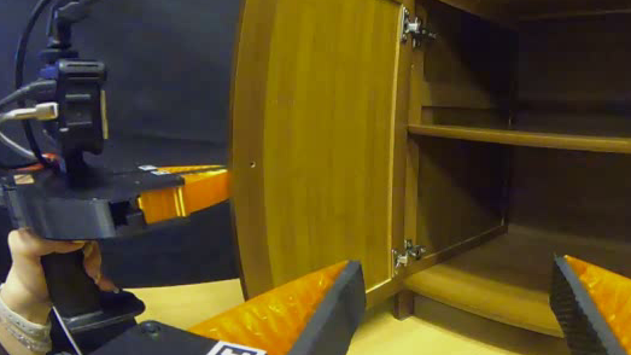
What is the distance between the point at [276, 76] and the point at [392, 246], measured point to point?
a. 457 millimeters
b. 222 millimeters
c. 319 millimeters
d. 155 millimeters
c. 319 millimeters
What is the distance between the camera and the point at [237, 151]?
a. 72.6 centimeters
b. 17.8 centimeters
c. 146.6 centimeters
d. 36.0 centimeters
d. 36.0 centimeters
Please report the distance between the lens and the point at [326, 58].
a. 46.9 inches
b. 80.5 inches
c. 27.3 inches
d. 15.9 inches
d. 15.9 inches
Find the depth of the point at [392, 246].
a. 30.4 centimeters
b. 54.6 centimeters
b. 54.6 centimeters
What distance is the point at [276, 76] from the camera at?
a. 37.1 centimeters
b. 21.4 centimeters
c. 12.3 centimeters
a. 37.1 centimeters
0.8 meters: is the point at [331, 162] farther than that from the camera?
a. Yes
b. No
b. No
